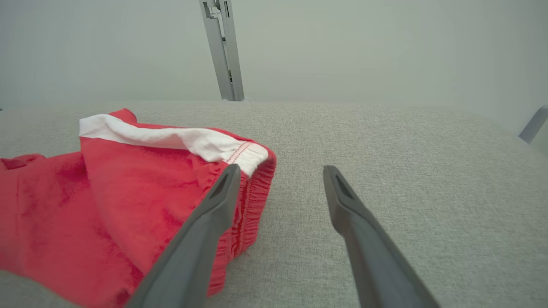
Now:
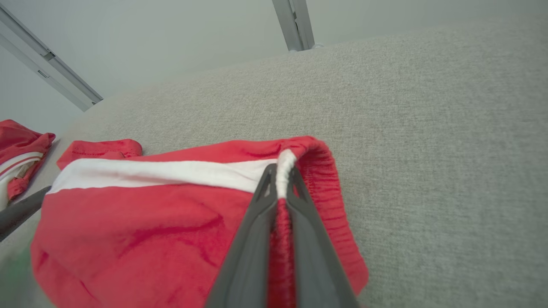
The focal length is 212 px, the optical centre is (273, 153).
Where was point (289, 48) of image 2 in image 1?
[222, 98]
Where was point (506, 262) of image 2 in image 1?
[314, 223]
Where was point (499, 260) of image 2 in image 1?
[311, 222]
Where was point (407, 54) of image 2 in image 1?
[293, 115]
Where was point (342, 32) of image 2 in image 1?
[265, 93]
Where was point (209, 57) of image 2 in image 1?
[145, 89]
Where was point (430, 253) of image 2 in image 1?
[277, 220]
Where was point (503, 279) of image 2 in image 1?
[312, 231]
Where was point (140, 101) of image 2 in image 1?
[64, 115]
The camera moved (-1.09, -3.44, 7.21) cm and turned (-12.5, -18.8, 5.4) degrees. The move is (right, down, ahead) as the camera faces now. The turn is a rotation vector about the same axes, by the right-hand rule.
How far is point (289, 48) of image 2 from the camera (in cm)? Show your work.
Match in image 1: (222, 98)
Lens distortion: small
Without the rotation = (222, 98) rotated by (12.5, 18.8, -5.4) degrees = (284, 49)
Shift in x = 284 - 289 = -5 px, too small to triangulate
Depth ≈ 58.8 cm
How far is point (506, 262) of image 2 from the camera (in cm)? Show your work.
Match in image 1: (314, 223)
Lens distortion: too large to triangulate
Depth ≈ 8.8 cm
